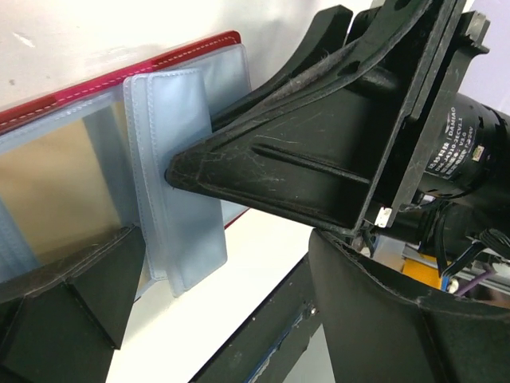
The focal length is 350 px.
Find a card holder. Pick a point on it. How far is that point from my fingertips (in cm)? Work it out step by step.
Where the fingertips would meet: pixel (223, 234), depth: about 14.9 cm
Card holder: pixel (165, 96), depth: about 13.6 cm
Forward = object depth - fingertip depth = 13.6 - 14.9 = -1.3 cm
Right of the fingertips: about -2.2 cm
Down from the fingertips: about -5.6 cm
Distance = sqrt(forward^2 + right^2 + down^2) = sqrt((-1.3)^2 + (-2.2)^2 + (-5.6)^2) = 6.2 cm
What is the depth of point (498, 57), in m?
0.546
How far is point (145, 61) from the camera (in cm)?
14.4
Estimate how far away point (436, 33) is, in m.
0.125
